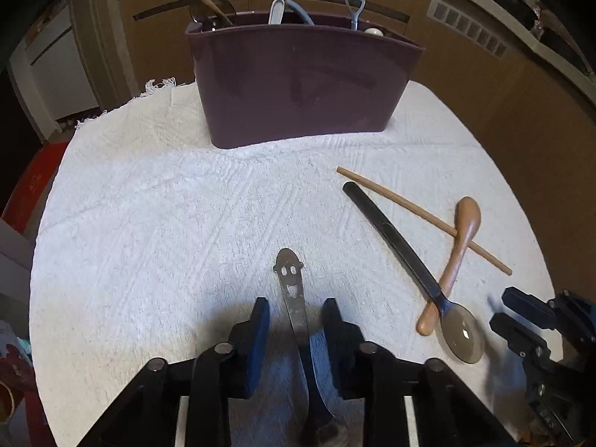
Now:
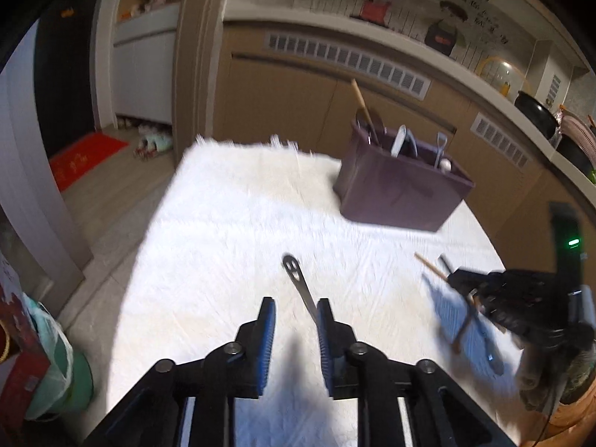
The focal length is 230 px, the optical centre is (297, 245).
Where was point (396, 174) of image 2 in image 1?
[252, 56]
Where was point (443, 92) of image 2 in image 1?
out of view
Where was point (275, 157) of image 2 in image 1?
[146, 103]
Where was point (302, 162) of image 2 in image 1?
[177, 95]
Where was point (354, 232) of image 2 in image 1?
[226, 163]
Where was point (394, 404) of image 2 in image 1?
on the gripper
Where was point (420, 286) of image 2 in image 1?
[346, 223]
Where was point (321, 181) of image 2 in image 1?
[194, 109]
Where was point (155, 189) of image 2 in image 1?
hidden
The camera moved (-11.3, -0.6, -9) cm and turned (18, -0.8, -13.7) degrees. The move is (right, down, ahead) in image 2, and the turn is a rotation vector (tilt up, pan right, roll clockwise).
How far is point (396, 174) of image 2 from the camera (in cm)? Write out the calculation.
Match in image 1: (252, 56)
Lens distortion: too large to triangulate
Estimated depth: about 22.8 cm
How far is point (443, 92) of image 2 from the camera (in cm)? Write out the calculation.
Match in image 1: out of view, so can't triangulate
Estimated depth: about 50.5 cm
